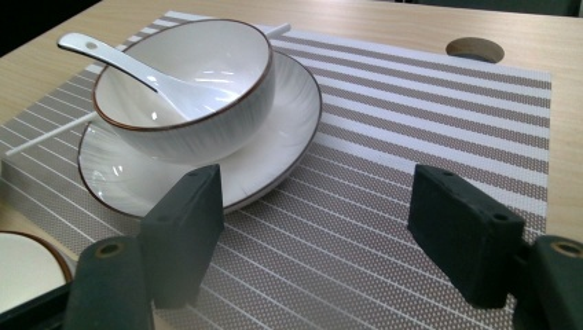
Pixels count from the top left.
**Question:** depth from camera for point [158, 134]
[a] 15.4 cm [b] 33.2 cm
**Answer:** a

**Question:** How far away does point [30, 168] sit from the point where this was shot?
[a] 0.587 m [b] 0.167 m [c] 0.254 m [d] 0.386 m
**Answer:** c

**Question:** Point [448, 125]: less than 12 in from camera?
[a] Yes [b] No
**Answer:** a

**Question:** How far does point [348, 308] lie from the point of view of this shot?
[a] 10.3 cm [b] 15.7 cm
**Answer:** b

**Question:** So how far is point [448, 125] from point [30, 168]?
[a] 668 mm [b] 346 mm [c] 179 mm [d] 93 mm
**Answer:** b

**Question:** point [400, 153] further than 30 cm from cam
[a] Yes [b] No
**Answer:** b

